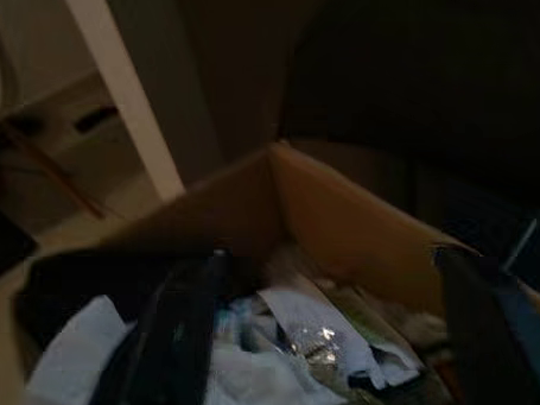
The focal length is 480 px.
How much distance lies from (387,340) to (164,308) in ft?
1.015

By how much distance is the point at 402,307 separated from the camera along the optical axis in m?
0.397

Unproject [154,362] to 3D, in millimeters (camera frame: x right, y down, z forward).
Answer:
(-17, 24, 73)

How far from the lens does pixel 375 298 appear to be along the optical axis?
1.382ft

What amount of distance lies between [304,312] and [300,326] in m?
0.013

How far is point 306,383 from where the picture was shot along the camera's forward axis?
11.57 inches

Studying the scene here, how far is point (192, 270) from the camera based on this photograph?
95 millimetres

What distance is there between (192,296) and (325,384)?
0.251 metres

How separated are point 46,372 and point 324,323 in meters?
0.189

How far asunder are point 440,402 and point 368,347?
0.199 feet

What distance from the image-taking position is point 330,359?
0.334 meters

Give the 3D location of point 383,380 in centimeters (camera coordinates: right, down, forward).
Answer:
(7.9, 12.3, 33.3)

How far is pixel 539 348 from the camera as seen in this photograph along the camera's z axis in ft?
0.233

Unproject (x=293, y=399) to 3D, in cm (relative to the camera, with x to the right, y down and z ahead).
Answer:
(1.4, 11.2, 27.8)

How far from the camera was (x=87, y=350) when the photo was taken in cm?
24.5

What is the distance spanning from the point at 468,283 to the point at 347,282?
372 millimetres

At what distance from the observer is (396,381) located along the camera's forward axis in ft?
1.102

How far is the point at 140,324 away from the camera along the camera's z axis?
0.274 ft
